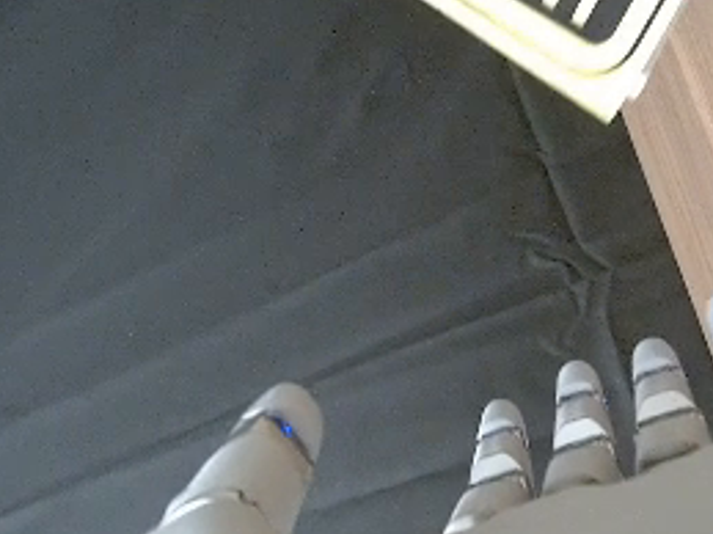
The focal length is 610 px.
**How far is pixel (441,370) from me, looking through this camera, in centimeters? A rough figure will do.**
51

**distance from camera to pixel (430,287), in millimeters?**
542

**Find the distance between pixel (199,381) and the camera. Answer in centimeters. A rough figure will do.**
60

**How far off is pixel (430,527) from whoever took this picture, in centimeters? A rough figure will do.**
47

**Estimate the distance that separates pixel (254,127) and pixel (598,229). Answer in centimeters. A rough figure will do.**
36

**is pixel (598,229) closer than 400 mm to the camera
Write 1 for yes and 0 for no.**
0

